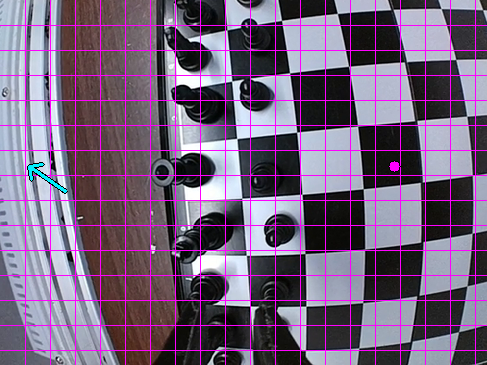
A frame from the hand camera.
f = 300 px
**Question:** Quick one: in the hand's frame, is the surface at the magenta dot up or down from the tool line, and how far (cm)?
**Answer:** up 2.9 cm

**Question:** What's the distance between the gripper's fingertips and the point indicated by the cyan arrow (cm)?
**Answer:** roughly 22.7 cm

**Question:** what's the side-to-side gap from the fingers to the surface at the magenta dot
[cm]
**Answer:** right 8.3 cm

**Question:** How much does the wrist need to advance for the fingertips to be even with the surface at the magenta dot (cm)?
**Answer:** roughly 5.6 cm

